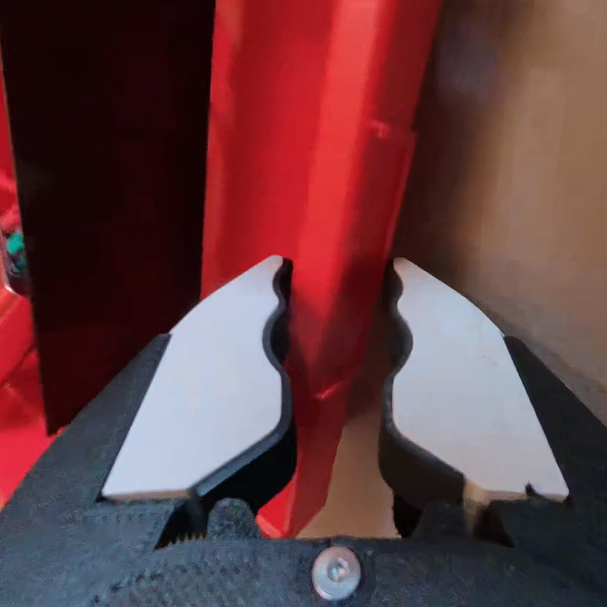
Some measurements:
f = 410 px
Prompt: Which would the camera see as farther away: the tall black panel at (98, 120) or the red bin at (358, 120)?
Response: When the tall black panel at (98, 120) and the red bin at (358, 120) are compared by camera distance, the farther is the tall black panel.

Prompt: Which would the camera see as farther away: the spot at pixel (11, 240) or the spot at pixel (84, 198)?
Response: When the spot at pixel (11, 240) and the spot at pixel (84, 198) are compared by camera distance, the farther is the spot at pixel (11, 240).

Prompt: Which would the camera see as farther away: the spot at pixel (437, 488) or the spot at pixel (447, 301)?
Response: When the spot at pixel (437, 488) and the spot at pixel (447, 301) are compared by camera distance, the farther is the spot at pixel (447, 301).

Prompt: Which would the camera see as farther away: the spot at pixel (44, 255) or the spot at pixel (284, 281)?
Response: When the spot at pixel (44, 255) and the spot at pixel (284, 281) are compared by camera distance, the farther is the spot at pixel (44, 255).

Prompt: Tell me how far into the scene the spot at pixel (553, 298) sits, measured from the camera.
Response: The scene depth at the spot at pixel (553, 298) is 12.0 centimeters.

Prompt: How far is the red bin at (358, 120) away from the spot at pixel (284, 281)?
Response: In the real scene, the red bin at (358, 120) and the spot at pixel (284, 281) are separated by 4.9 centimeters, point to point.

